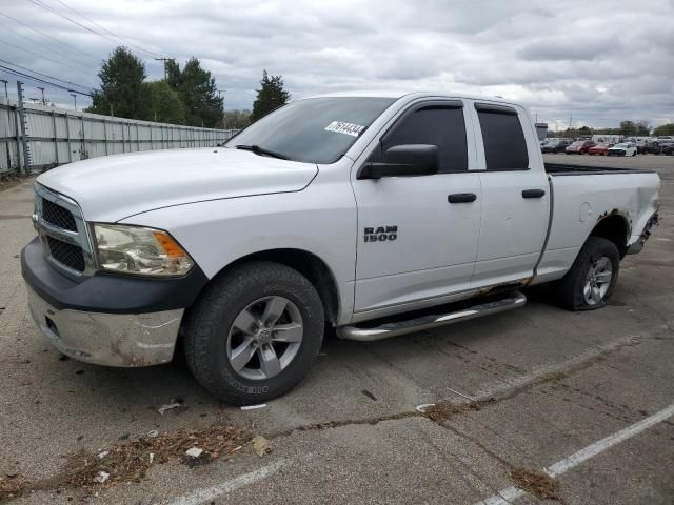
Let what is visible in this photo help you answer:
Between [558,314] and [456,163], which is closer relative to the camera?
[456,163]

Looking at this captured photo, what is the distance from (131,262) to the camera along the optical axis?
9.16 ft

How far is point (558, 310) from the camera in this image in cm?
562

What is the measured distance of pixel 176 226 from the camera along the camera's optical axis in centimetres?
281

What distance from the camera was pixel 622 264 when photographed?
318 inches

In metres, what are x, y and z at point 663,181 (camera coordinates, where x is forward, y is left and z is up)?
(23.64, -13.75, 2.99)

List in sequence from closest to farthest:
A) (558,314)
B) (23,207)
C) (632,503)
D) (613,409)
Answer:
(632,503), (613,409), (558,314), (23,207)

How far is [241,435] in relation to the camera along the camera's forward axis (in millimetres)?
3012

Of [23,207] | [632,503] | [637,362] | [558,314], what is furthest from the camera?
[23,207]

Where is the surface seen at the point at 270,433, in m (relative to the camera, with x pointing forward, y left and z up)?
(3.05, 0.36, -0.99)

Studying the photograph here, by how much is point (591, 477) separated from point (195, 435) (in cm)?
205

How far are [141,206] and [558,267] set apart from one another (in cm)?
377

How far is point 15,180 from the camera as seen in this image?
1487 centimetres

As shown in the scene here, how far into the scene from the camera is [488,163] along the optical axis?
4.28 meters

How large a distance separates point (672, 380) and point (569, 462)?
1.69m

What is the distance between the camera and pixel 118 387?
3.45 m

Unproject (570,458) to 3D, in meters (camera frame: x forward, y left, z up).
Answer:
(3.00, -1.25, -1.10)

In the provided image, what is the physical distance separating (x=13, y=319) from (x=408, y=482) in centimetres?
347

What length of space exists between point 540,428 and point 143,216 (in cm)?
252

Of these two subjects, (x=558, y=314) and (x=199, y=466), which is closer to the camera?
(x=199, y=466)

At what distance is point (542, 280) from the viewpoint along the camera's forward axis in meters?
5.01

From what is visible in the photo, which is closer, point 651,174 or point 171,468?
point 171,468

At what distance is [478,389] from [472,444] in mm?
732
